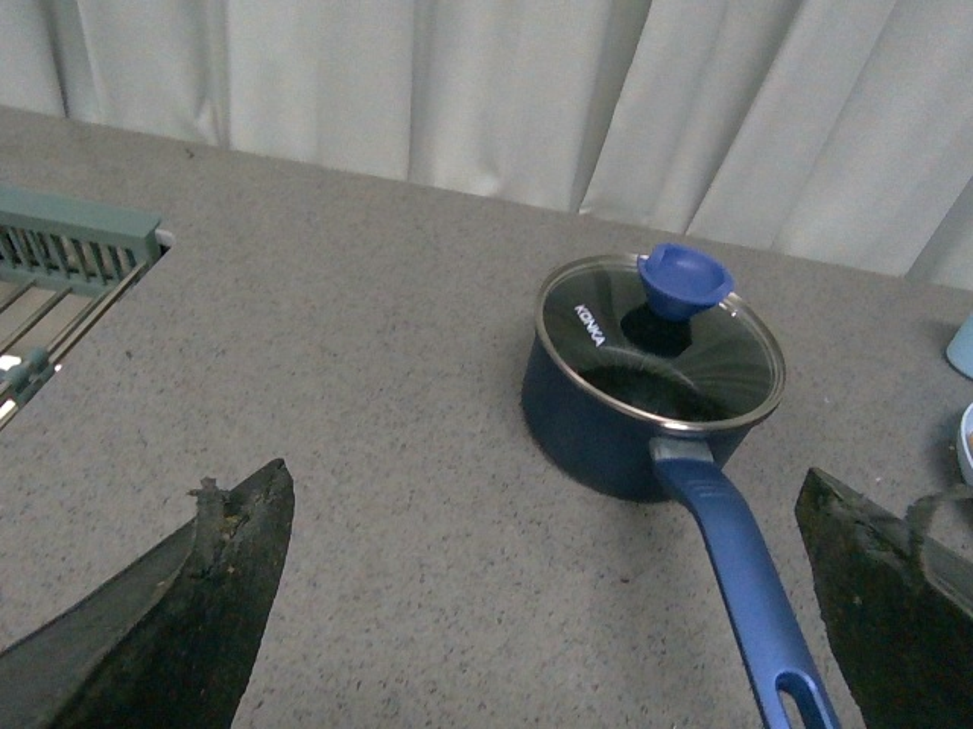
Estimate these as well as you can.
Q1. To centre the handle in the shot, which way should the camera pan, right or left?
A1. Right

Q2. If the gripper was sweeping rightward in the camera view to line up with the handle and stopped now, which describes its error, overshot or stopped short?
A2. Stopped short

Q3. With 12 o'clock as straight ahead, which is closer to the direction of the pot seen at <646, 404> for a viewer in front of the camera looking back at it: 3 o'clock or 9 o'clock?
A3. 9 o'clock

